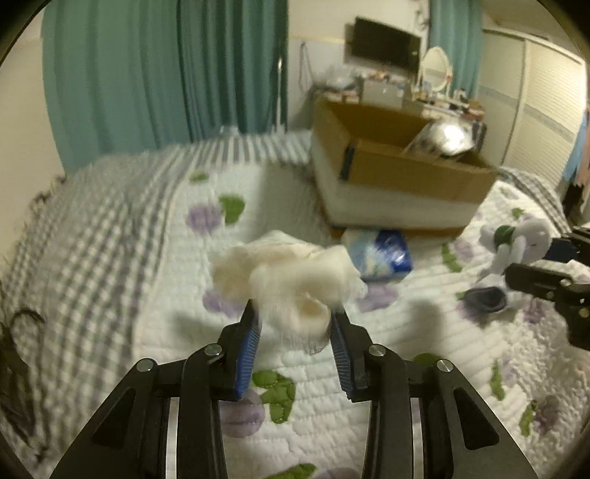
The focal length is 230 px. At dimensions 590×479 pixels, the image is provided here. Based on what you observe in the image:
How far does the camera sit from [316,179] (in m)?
0.294

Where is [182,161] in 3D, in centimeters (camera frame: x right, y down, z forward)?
(-20.4, -14.4, 36.8)

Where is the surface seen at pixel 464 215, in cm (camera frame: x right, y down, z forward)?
(21.8, -3.4, 23.8)

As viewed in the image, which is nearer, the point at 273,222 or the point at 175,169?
the point at 273,222

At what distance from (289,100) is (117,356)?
2.114 metres

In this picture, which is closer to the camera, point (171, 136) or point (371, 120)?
point (371, 120)

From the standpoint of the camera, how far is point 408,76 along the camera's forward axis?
163.3cm

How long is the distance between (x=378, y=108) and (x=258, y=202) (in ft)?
0.784

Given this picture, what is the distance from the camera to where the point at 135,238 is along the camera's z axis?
213 mm

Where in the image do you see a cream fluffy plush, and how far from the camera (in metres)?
(287, 274), 0.101 metres

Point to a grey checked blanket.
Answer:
(89,229)

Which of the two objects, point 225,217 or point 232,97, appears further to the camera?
point 232,97

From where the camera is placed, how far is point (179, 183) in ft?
0.908

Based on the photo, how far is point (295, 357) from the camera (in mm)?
163

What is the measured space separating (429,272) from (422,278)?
0.053 ft

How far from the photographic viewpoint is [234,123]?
185.8cm

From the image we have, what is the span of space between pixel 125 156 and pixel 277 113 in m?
1.689

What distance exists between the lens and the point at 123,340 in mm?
139

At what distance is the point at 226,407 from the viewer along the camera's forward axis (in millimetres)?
127
